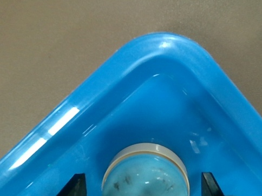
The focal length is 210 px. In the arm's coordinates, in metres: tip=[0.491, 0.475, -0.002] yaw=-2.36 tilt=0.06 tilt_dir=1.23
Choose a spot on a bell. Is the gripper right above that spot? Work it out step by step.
Bell: pixel (145, 184)
Going straight down, the gripper lands at: (143, 177)
Offset right in the image ≈ 0.006 m
Offset up in the image ≈ 0.013 m (as if seen from straight overhead; perspective puts the point's pixel below the landing spot)
Image right, in the arm's axes = (cos(yaw), sin(yaw)) = (cos(-2.36), sin(-2.36)) = (-0.710, -0.704)
Image up, in the arm's axes = (-sin(yaw), cos(yaw)) = (0.704, -0.710)
Move = offset right × image right + offset up × image up = 0.006 × (-0.710, -0.704) + 0.013 × (0.704, -0.710) = (0.005, -0.013) m
Target = tip + move = (0.491, 0.475) + (0.005, -0.013) = (0.496, 0.462) m
Length of the move = √(0.005² + (-0.013)²) = 0.014 m
Lined up (within 0.02 m)? 0.014 < 0.02, so yes
